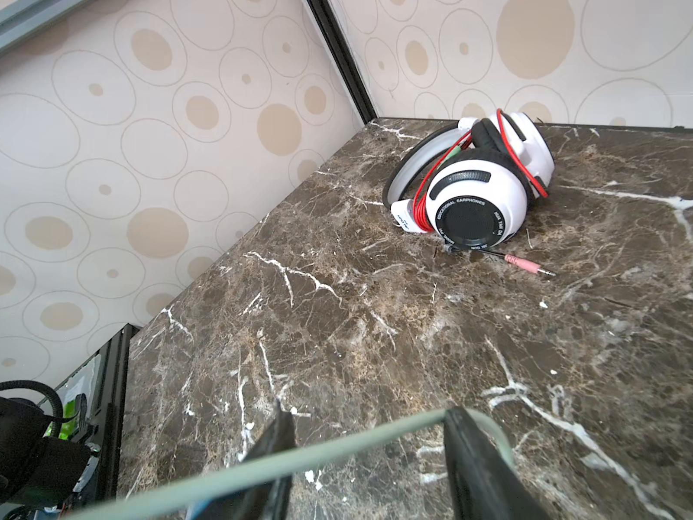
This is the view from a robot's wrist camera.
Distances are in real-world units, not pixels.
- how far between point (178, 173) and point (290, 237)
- about 28.1 cm
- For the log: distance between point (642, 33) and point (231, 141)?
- about 67.5 cm
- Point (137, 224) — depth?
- about 62.4 cm
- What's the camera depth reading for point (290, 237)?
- about 55.2 cm
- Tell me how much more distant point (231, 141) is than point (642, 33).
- about 37.3 cm
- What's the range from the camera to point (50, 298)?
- about 60.0 cm
